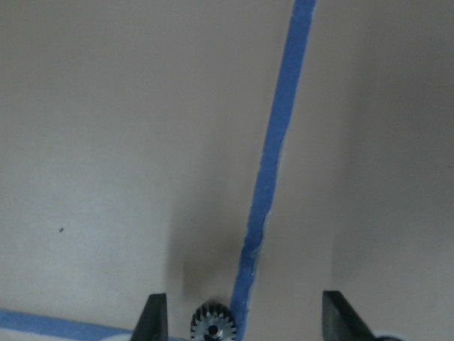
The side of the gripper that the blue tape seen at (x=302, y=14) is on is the right.
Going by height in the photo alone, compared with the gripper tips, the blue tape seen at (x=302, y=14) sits higher.
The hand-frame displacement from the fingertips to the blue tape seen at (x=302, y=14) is 28 mm to the right, 135 mm up and 19 mm forward.
